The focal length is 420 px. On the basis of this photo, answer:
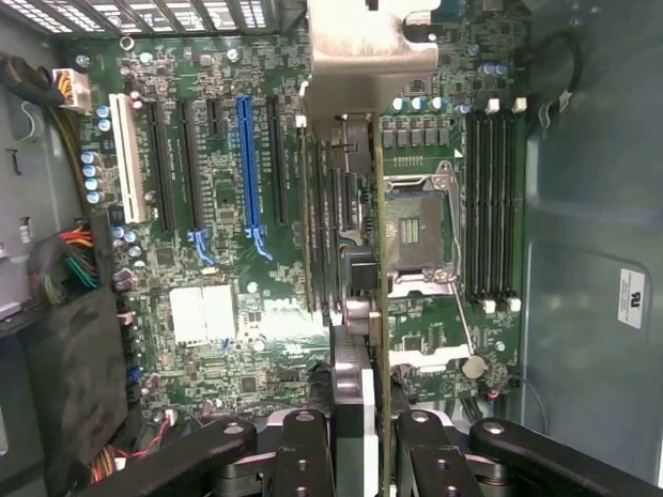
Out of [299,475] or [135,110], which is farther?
[135,110]

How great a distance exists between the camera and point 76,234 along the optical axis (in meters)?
0.27

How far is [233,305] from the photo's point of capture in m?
0.31

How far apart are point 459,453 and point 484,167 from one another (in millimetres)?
262

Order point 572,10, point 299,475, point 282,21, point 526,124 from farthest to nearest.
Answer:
point 526,124, point 282,21, point 572,10, point 299,475

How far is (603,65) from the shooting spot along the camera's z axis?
23.0 cm

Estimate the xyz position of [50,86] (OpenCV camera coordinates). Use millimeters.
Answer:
(-184, -106, 275)

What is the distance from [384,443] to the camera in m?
0.11

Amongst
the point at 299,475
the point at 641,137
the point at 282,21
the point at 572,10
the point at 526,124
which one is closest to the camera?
the point at 299,475

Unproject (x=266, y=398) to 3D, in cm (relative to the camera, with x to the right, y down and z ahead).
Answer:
(-5.1, 11.8, 33.0)

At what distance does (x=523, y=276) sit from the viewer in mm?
328

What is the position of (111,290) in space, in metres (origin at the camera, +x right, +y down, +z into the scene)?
(-0.156, 0.030, 0.299)

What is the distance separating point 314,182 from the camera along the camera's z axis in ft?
1.00

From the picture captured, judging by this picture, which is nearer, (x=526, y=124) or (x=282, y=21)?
(x=282, y=21)

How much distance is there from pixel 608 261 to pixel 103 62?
34.0 centimetres

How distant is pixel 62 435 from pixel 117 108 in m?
0.20

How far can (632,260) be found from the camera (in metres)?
0.21

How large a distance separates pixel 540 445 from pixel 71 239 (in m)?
0.27

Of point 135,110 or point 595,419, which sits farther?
point 135,110

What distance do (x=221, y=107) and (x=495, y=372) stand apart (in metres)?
0.29

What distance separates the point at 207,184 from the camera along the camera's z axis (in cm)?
30.1

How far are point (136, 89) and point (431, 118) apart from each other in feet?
0.68

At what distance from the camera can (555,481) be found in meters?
0.08
